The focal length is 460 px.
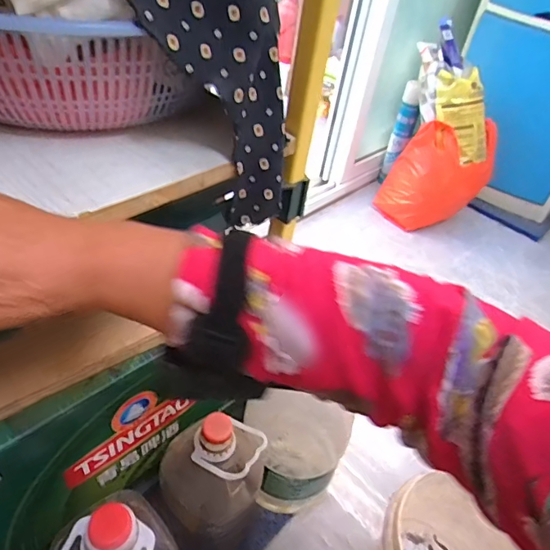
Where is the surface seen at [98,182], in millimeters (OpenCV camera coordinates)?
(-134, -71, 350)

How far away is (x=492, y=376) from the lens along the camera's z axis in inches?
8.20

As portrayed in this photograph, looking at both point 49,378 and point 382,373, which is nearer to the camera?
point 382,373

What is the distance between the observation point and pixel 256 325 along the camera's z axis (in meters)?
0.228

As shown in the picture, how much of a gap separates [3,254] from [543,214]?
63.20 inches

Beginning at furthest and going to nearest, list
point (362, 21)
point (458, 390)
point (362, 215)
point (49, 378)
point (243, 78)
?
point (362, 215)
point (362, 21)
point (49, 378)
point (243, 78)
point (458, 390)

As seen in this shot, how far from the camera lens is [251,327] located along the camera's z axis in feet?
0.751

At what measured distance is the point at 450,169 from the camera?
1.265 metres

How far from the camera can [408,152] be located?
131.4cm

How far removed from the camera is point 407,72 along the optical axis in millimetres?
1367

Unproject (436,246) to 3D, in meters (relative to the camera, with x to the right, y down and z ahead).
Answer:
(0.470, -0.082, 1.336)

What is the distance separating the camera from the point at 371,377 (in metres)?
0.231

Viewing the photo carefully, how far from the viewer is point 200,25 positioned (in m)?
0.336

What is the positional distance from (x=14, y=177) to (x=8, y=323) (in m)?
0.157

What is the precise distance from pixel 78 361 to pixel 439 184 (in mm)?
1130

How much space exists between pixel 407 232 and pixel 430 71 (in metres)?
0.449

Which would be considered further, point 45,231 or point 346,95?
point 346,95

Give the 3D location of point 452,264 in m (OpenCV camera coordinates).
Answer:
(0.495, -0.029, 1.283)

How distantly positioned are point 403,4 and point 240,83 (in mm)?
1162

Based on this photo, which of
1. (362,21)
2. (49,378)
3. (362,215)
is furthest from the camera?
(362,215)

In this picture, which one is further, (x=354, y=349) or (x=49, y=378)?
(x=49, y=378)

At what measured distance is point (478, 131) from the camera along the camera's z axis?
4.232 ft

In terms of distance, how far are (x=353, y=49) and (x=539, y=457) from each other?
1.270 m
